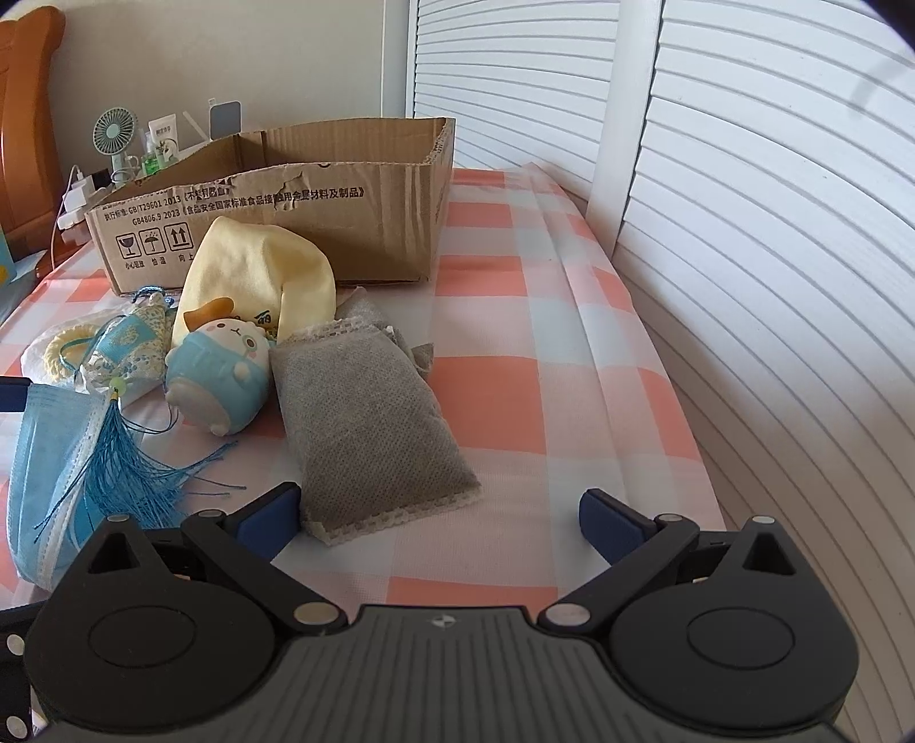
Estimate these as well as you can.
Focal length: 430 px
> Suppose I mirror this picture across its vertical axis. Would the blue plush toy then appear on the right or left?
right
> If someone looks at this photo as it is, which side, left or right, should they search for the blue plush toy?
left
